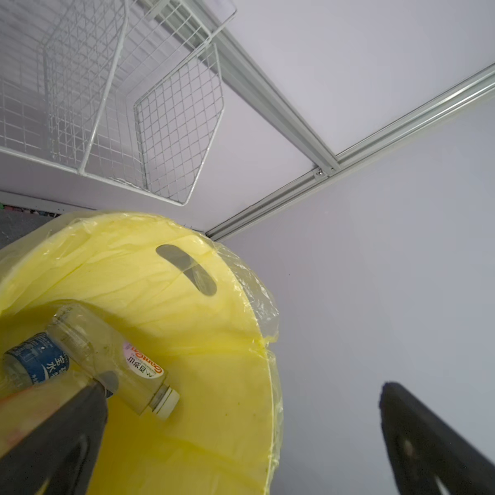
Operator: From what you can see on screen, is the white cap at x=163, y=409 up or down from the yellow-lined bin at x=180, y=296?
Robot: down
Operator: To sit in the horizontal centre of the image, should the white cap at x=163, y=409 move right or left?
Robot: right
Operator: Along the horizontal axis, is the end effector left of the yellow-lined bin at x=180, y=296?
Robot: nope
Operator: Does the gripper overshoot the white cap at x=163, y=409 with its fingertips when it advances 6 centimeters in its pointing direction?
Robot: nope
